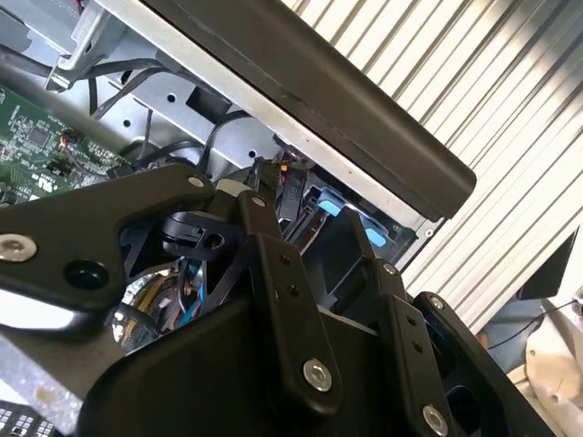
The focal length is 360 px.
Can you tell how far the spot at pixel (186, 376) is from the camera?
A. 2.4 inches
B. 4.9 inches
A.

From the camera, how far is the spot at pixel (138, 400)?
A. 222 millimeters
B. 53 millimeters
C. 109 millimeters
B.

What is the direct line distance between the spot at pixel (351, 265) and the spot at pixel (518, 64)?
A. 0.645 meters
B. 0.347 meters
B.

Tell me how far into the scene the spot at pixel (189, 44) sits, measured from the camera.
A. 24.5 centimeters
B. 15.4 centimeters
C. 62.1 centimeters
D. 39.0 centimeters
B.

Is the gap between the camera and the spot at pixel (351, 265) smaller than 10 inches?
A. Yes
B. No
A.

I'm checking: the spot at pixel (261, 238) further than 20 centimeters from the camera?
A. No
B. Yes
A.

